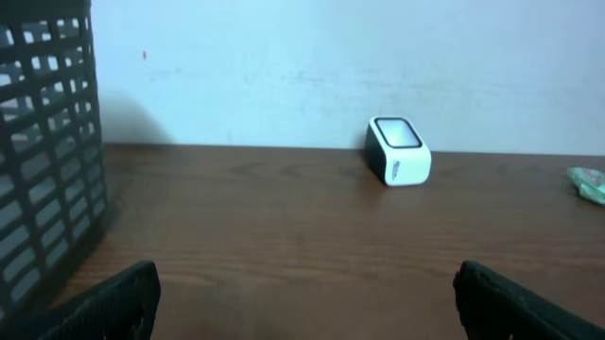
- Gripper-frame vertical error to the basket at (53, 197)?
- 2.5 in down
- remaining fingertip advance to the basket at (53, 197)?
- 6.0 in
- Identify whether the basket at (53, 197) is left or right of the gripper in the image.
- left
